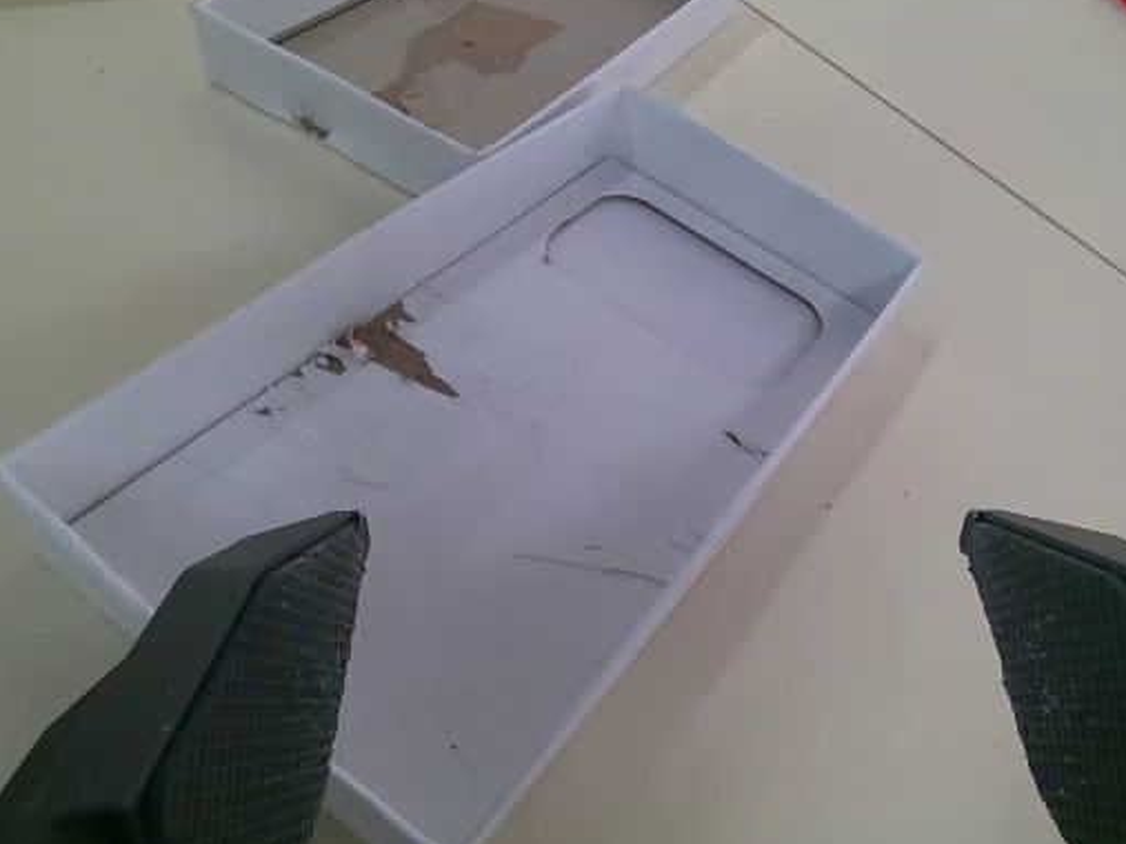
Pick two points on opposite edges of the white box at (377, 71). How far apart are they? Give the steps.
True span ≈ 15.4 cm
Opposite edges: (207, 71), (662, 71)
Span in pixels = 662 - 207 = 455 px
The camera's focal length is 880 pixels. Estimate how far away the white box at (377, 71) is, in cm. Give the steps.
Depth = focal length · true span / span in pixels = 880 · 15.4 / 455 = 29.8 cm
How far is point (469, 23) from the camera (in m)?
0.311
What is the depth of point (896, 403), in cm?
26.1
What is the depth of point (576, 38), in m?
0.319
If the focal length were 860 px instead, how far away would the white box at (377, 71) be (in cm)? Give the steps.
Depth = focal length · true span / span in pixels = 860 · 15.4 / 455 = 29.1 cm
